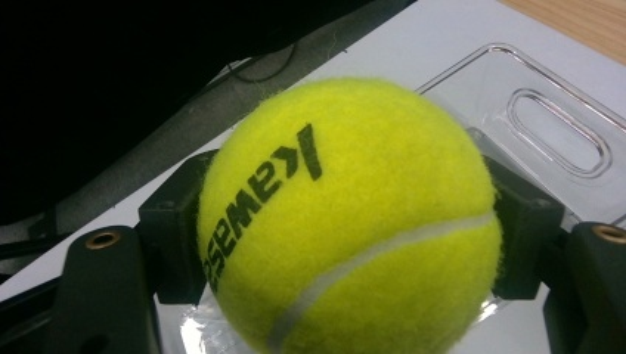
(1) How far is the ball seen at (347, 214) away from the spot at pixel (527, 213)?
Solution: 0.046 m
